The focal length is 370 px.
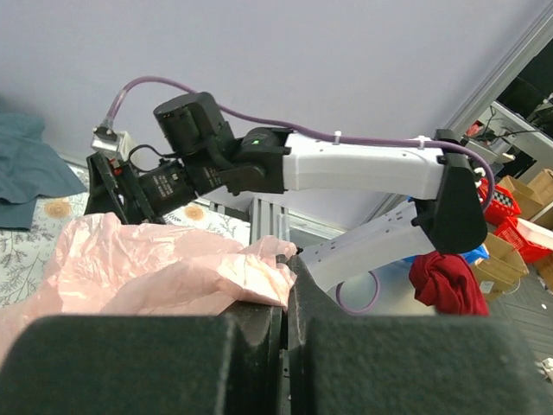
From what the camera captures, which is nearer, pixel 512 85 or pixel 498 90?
pixel 498 90

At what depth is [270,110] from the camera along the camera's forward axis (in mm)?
733

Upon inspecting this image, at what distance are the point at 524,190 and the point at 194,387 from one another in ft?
14.26

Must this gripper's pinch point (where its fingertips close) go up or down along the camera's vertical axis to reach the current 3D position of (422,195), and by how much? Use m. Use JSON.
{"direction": "up", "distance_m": 0.034}

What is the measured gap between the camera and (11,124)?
67.3 centimetres

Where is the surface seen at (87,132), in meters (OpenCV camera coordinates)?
(-0.376, -0.149, 0.757)

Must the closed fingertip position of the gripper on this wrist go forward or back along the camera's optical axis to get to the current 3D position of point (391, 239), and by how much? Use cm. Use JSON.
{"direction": "forward", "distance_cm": 32.3}

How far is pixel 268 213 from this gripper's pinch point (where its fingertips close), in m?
0.71

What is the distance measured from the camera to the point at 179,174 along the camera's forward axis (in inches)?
18.02

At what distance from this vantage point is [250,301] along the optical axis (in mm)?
94

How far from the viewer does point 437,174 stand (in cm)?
40.0

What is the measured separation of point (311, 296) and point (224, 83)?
658 mm

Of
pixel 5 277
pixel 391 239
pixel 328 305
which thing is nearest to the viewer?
pixel 328 305

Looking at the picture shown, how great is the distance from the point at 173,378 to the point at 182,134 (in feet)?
1.38

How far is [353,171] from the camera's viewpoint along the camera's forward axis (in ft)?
1.39

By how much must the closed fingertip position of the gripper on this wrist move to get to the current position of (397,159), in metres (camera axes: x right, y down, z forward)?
(0.129, -0.074, 0.259)

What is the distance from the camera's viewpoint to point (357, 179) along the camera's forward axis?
1.409 feet

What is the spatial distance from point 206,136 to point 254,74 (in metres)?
0.30

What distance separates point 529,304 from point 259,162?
3.18 metres

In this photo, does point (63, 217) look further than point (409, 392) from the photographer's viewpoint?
Yes

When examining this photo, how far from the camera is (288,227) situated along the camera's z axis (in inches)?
33.62

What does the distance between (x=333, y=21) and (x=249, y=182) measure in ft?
1.20

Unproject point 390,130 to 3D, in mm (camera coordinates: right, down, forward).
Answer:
(240, -162, 768)

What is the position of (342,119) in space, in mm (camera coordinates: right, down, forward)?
(135, -178, 750)

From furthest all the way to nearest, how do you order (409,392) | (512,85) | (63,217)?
(512,85) → (63,217) → (409,392)

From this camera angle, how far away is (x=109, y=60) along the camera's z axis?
2.179ft

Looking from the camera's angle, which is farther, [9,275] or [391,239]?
[9,275]
